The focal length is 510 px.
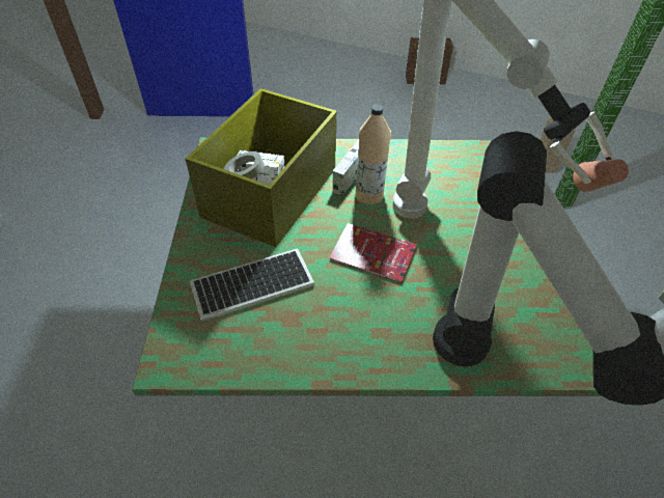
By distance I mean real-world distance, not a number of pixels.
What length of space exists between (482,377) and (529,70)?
702mm

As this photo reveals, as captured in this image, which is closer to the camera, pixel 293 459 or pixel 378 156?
pixel 378 156

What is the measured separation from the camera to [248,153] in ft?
4.66

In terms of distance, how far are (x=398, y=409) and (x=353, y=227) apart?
0.96 meters

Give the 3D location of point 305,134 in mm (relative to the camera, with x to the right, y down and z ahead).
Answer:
(-83, -359, 1612)

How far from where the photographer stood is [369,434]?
2.03 meters

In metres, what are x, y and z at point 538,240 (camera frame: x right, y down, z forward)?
(0.334, -0.014, 0.830)

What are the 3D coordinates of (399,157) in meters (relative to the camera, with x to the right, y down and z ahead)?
(0.227, -0.306, 1.718)

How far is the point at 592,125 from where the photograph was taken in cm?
121.6

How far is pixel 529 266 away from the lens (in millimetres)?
1414

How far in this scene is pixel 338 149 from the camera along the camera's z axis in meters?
1.74

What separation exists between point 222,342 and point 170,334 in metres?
0.13

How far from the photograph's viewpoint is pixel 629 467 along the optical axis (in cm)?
196.0

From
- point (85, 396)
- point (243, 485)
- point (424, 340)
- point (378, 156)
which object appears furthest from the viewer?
point (85, 396)

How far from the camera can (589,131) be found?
100.11 inches

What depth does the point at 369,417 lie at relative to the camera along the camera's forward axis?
2.07 m

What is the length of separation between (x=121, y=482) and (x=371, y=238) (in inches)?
52.37

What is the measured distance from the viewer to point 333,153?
160.3 centimetres

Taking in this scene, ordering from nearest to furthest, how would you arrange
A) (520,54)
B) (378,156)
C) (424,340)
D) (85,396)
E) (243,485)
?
(520,54)
(424,340)
(378,156)
(243,485)
(85,396)

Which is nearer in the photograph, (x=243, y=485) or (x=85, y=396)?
(x=243, y=485)

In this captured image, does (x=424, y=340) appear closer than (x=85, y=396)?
Yes

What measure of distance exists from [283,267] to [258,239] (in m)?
0.14

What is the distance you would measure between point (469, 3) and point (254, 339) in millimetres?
889
